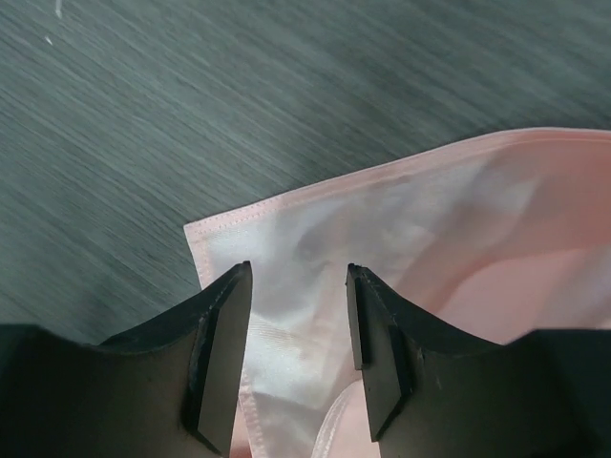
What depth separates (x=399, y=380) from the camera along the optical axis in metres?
0.073

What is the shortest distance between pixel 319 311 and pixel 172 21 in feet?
0.498

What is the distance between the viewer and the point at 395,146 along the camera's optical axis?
160 mm

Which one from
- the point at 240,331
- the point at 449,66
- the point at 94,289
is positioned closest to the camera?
the point at 240,331

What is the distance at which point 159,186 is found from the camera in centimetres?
18.9

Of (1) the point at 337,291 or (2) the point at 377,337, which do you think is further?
(1) the point at 337,291

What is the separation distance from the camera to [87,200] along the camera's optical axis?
0.201 metres

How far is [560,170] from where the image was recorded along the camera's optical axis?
0.148m

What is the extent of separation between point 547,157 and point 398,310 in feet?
0.337

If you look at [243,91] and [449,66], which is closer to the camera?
[449,66]

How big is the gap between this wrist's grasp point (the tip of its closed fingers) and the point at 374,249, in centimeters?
4.2

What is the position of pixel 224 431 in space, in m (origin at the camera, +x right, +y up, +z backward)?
(-0.023, -0.057, -0.105)

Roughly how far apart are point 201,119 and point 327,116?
0.197ft

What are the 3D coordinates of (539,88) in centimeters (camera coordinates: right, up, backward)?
(9.0, 5.4, -14.2)

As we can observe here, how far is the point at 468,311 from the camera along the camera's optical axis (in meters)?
0.170

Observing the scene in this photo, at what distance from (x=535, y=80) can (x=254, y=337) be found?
17.2cm

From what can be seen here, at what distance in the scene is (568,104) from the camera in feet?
0.465

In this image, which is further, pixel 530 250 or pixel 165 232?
pixel 165 232

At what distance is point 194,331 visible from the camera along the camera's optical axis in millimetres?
79

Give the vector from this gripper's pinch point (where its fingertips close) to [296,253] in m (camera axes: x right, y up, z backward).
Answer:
(-0.002, 0.006, -0.032)

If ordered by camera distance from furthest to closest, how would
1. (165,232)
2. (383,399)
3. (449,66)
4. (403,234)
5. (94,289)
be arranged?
(94,289) → (165,232) → (403,234) → (449,66) → (383,399)

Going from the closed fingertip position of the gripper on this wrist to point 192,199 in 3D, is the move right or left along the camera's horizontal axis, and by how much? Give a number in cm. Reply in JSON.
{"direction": "left", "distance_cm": 5.5}

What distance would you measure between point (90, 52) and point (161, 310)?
0.137 meters

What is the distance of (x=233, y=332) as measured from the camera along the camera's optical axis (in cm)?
11.3

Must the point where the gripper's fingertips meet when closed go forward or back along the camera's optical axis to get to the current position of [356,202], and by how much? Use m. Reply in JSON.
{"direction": "forward", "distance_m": 0.020}

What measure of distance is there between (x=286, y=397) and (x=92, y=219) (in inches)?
5.69

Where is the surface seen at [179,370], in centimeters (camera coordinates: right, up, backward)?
(-2.3, -2.6, -6.8)
